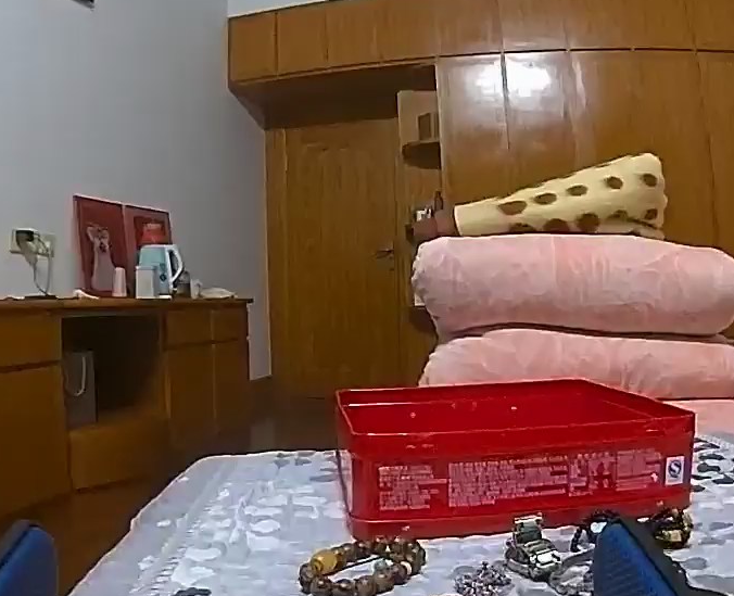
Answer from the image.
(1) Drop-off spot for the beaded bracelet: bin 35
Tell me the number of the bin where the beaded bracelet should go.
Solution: The beaded bracelet should go in bin 35.
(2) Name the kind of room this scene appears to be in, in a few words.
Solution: A bedroom
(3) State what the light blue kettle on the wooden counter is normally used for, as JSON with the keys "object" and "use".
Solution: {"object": "kettle", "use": "boiling water"}
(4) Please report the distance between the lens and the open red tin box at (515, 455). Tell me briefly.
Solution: About 41 cm from the camera.
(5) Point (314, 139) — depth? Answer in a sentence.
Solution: Its depth is about 443 cm.
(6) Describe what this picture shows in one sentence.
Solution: An open red tin sits on a patterned cover with a beaded bracelet and other small items in front of it, while folded pink bedding, wooden cabinets and a door are visible behind.
